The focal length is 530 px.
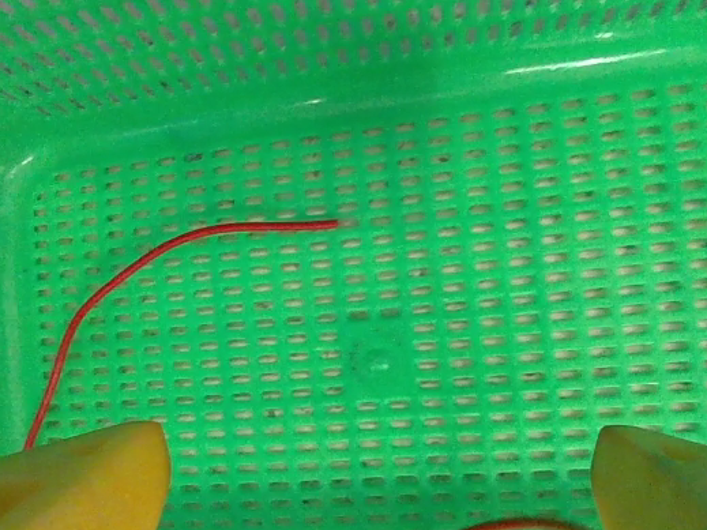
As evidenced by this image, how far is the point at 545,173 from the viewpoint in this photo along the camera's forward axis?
0.589ft

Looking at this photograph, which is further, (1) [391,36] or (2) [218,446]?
(2) [218,446]

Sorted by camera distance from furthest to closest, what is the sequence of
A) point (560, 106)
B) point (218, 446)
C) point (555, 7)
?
1. point (218, 446)
2. point (560, 106)
3. point (555, 7)

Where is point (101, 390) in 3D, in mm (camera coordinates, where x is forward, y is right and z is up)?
(211, -99, -49)

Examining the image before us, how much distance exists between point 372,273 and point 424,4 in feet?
0.29

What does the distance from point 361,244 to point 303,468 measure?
84 mm

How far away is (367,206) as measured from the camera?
0.19 m

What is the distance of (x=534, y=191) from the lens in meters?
0.18

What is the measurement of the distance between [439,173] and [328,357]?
0.08 metres

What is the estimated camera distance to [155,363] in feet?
0.68

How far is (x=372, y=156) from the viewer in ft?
0.63

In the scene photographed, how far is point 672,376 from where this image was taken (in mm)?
171

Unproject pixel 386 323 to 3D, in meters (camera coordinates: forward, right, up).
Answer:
(0.189, 0.012, -0.021)

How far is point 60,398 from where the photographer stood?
213 mm

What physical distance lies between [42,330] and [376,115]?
0.16 metres

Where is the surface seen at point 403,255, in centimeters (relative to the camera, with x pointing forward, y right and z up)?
(18.8, 1.8, 0.3)

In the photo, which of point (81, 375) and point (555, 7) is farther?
point (81, 375)

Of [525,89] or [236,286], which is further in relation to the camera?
[236,286]

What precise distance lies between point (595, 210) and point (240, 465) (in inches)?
6.17

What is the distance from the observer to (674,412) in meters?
0.17

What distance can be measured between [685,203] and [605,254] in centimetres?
3.1

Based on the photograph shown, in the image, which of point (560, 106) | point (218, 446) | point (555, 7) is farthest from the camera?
point (218, 446)

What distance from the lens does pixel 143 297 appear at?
20.8 cm
